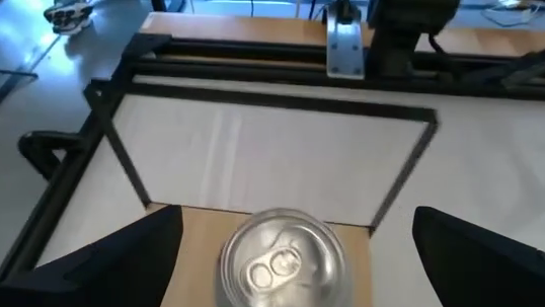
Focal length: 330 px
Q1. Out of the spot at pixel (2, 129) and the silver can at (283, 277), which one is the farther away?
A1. The spot at pixel (2, 129).

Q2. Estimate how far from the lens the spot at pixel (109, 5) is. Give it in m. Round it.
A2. 2.16 m.

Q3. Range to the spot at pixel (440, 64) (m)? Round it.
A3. 0.46 m.

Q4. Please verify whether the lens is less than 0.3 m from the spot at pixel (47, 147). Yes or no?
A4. No.

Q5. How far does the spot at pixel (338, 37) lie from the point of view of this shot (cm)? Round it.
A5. 49 cm.

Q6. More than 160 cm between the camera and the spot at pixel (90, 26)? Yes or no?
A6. Yes.

